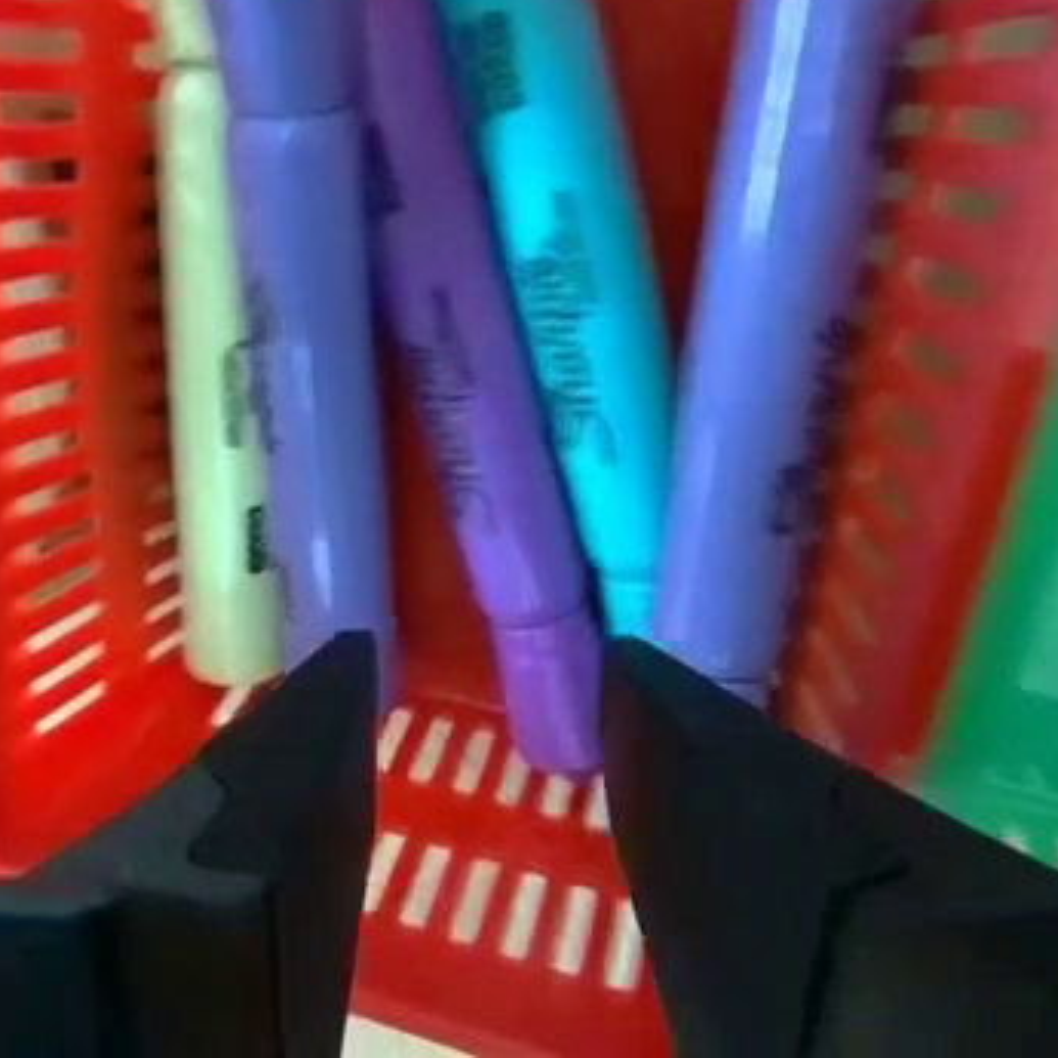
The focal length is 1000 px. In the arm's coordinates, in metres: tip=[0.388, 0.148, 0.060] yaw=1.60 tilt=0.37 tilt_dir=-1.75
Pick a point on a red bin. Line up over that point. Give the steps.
Red bin: at (13, 415)
Spot straight below the gripper: (573, 590)
Gap right in the picture ~ -0.068 m
Gap up in the picture ~ 0.026 m
Picture right, in the arm's axes = (cos(yaw), sin(yaw)) = (cos(1.60), sin(1.60)) = (-0.029, 1.000)
Picture up, in the arm's axes = (-sin(yaw), cos(yaw)) = (-1.000, -0.029)
Move = gap right * picture right + gap up * picture up = -0.068 * (-0.029, 1.000) + 0.026 * (-1.000, -0.029) = (-0.024, -0.069) m
New position = tip + move = (0.388, 0.148) + (-0.024, -0.069) = (0.364, 0.079) m
Distance to move = sqrt((-0.024)**2 + (-0.069)**2) = 0.073 m
Already lined up (within 0.02 m)? 0.073 >= 0.02, so no
